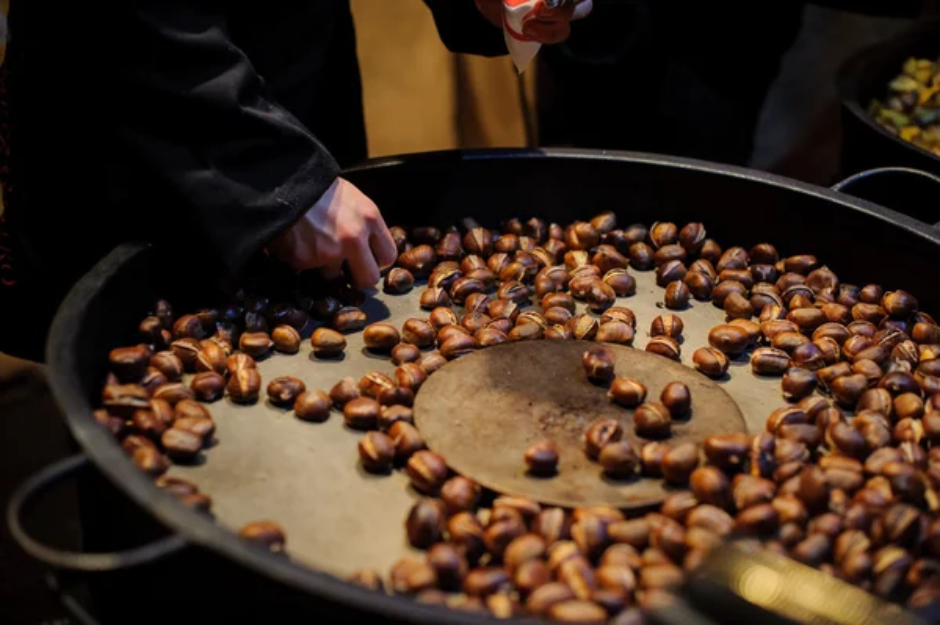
The round metal plate in pan center and the pan handle at [74, 556]: which of them is farther from the lens?
=> the round metal plate in pan center
Is the gap between the camera and the spot at pixel [417, 343] smaller than 0.6 m?
=> no
camera to the spot at pixel [351, 486] distance pls
=> 1.24 m
I want to know how far the spot at pixel [818, 519] is from the camera.
=> 1.18 m
the depth at the spot at pixel [917, 442]?
=> 1.29 m
